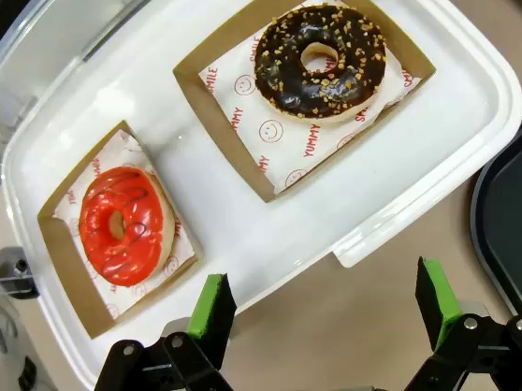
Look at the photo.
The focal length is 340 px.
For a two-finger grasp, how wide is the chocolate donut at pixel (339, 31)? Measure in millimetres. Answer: 88 mm.
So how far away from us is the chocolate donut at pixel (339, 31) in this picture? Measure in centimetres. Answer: 21.4 cm.
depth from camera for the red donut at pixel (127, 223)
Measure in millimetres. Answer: 220 mm.
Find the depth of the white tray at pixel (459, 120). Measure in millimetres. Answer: 217 mm.
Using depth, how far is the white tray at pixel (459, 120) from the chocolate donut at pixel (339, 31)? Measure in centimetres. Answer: 10.4 cm.
